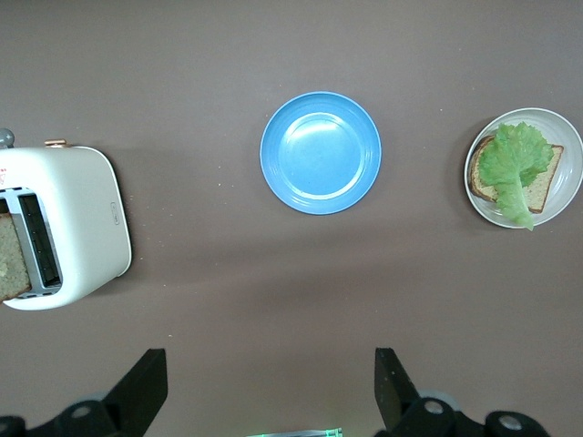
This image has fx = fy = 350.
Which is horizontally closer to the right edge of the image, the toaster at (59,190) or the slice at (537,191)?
the slice
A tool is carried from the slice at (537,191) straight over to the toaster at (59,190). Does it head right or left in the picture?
left
